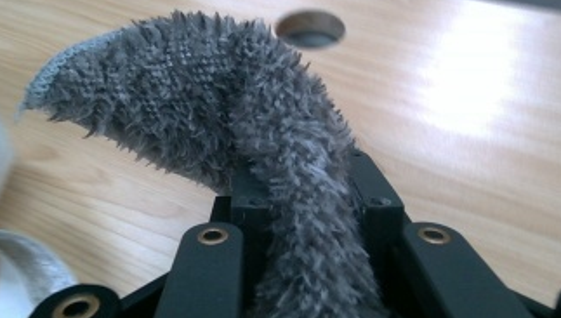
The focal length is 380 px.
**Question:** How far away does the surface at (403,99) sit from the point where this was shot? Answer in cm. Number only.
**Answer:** 22.2

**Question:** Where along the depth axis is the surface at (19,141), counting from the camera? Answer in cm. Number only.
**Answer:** 21.0

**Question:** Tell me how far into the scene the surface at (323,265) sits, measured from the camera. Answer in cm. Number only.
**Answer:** 7.1

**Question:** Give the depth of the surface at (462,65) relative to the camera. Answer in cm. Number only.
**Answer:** 23.9

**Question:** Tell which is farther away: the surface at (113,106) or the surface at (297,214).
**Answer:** surface at (113,106)

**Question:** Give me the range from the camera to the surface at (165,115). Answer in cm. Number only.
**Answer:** 11.0

